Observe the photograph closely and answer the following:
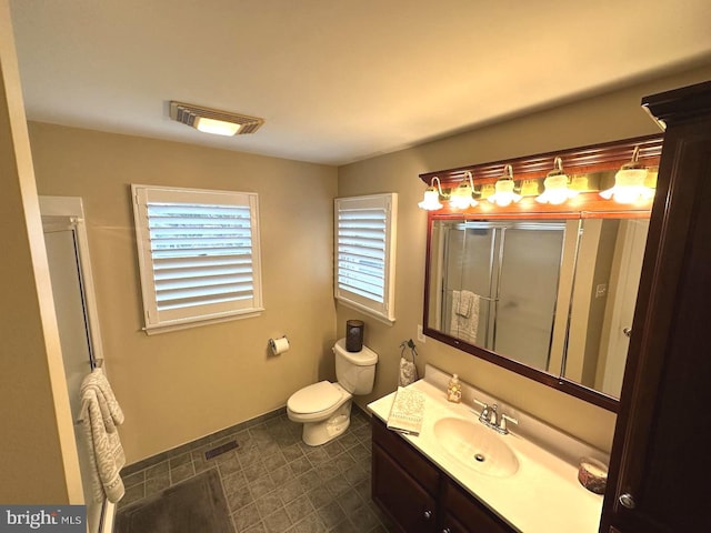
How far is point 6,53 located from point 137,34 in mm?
372

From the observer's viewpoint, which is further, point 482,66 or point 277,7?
point 482,66

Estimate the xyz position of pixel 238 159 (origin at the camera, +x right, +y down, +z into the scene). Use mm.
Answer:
(-907, -830, 2184)

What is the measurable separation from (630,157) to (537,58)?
1.77 feet

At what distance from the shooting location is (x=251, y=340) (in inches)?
95.8

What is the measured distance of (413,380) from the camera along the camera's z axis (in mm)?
2000

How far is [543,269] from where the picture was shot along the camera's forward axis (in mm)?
1345

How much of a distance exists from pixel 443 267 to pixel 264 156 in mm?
1657

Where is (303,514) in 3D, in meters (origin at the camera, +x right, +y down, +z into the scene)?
(-0.33, 1.57, 1.79)

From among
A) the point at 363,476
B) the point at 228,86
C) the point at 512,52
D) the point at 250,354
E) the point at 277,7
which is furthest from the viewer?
the point at 250,354

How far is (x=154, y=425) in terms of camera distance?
6.93ft

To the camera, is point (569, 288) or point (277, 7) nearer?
point (277, 7)

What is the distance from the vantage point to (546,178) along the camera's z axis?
1.23 m

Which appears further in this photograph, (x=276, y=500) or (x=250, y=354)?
(x=250, y=354)

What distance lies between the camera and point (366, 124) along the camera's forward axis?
156cm

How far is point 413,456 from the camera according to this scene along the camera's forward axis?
140 centimetres

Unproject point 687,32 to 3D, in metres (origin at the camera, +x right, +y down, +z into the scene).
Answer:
(0.92, -0.65, 0.78)

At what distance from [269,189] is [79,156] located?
1141 mm

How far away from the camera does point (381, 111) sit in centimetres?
138

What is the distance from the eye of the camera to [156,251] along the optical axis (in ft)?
6.35

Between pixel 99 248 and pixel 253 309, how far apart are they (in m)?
1.08

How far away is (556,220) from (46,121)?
8.94ft

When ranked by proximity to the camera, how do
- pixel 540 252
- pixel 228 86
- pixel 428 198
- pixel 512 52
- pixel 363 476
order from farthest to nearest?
pixel 363 476 → pixel 428 198 → pixel 540 252 → pixel 228 86 → pixel 512 52
